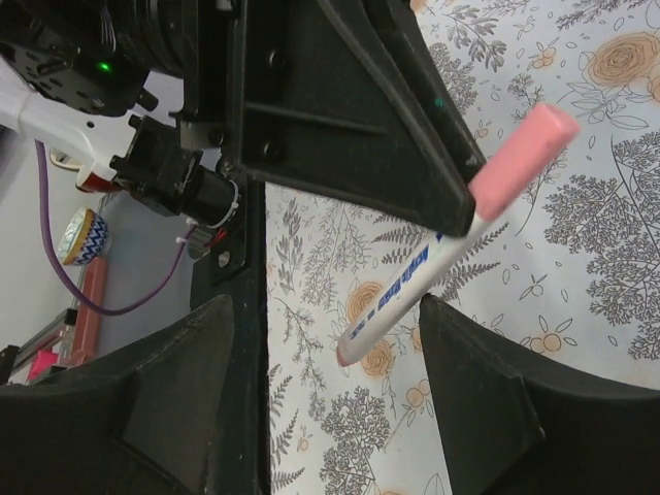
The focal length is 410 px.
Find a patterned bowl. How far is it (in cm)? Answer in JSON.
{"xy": [86, 239], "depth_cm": 73.2}
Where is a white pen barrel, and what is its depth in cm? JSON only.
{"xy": [436, 253], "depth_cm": 12.2}
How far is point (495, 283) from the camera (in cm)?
25.7
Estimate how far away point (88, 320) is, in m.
0.67
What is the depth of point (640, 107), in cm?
23.8
